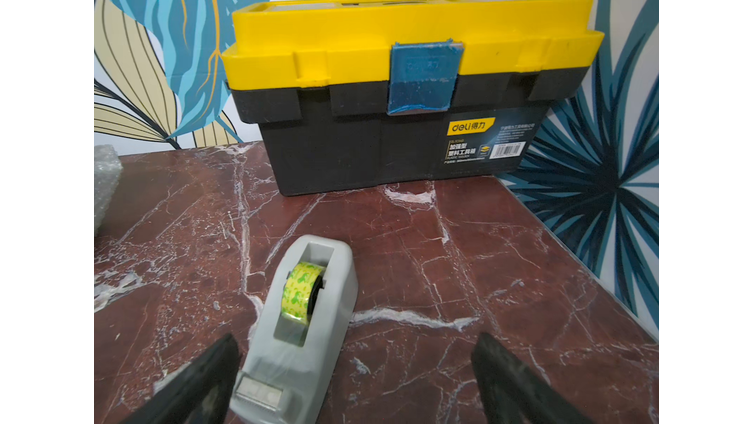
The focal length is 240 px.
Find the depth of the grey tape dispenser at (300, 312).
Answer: Around 5.9 inches.
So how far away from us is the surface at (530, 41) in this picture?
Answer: Around 9.1 inches.
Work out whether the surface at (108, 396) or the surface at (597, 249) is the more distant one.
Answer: The surface at (597, 249).
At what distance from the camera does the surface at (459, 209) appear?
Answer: Around 11.9 inches.
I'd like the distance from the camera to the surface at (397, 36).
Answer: Around 8.2 inches.
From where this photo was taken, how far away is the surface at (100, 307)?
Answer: Around 7.5 inches.
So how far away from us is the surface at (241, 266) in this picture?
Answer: Around 9.0 inches.
